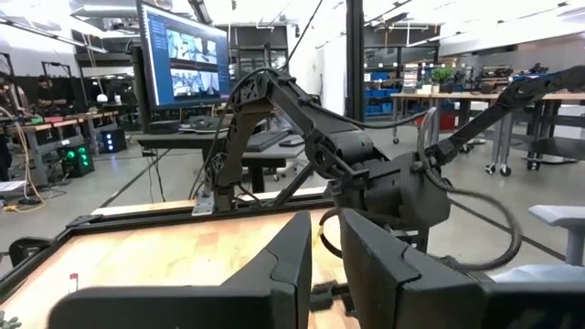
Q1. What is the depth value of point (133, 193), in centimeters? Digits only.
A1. 337.6

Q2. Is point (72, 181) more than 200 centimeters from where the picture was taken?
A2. Yep

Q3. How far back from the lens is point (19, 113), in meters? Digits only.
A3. 3.688

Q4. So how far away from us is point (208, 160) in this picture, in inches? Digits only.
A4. 30.3

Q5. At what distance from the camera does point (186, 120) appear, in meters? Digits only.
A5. 1.481

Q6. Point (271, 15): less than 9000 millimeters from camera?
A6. Yep

